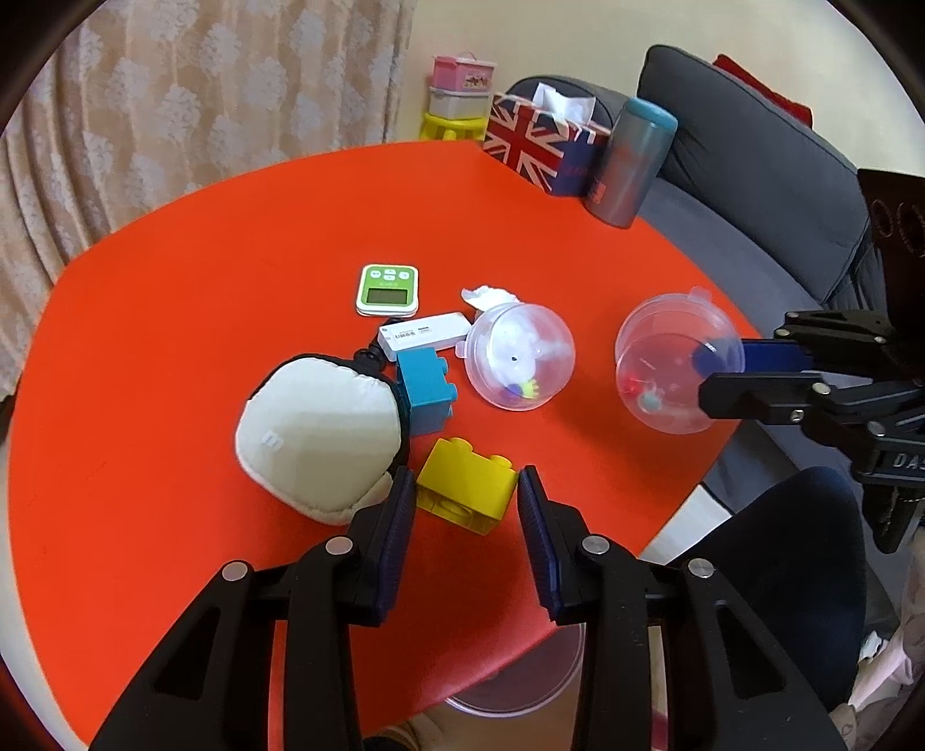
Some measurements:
1. If the robot pushed the white eye mask sideways toward the yellow toy brick seen at (466, 491), would it push to the right or left, as seen by the camera?
Right
2. If the white eye mask and the yellow toy brick seen at (466, 491) were packed in a box in reverse order from how the photo shows them, which side would the yellow toy brick seen at (466, 491) be on, left or right?
Left
